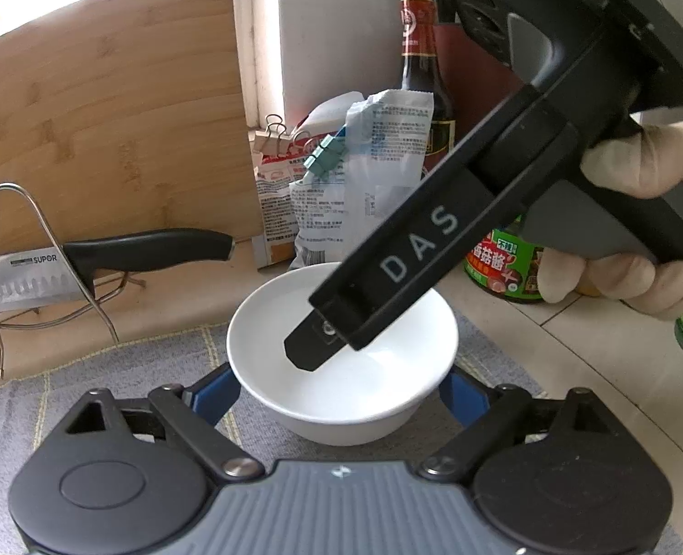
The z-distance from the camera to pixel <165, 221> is 22.4cm.
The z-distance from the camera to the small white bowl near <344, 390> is 16.6cm.
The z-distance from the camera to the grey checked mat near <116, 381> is 18.8cm.
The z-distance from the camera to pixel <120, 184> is 20.4cm.
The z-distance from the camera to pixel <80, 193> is 19.1cm.
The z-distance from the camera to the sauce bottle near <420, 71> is 24.8cm.
